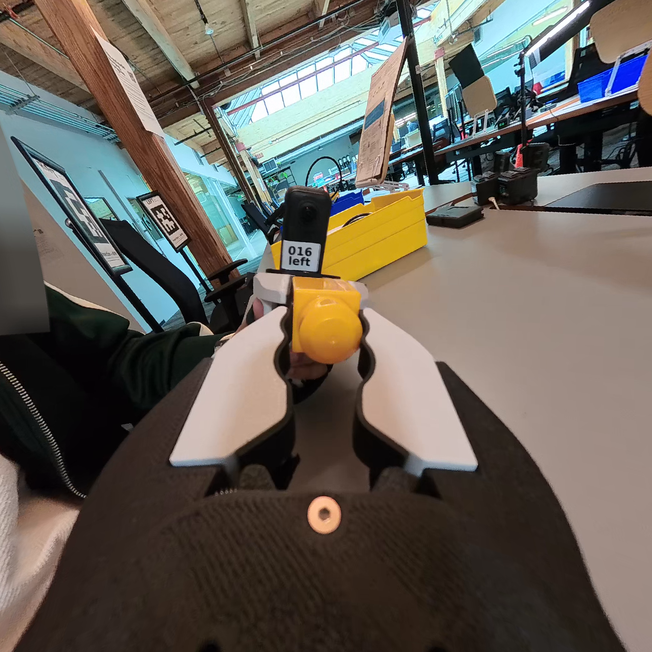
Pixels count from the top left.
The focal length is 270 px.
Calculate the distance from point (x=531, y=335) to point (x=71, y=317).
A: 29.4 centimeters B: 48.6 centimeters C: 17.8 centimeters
B: 48.6 centimeters
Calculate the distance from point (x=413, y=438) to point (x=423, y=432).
0.4 centimeters
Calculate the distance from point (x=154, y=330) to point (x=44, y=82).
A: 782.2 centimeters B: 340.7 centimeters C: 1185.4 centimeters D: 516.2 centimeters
D: 516.2 centimeters
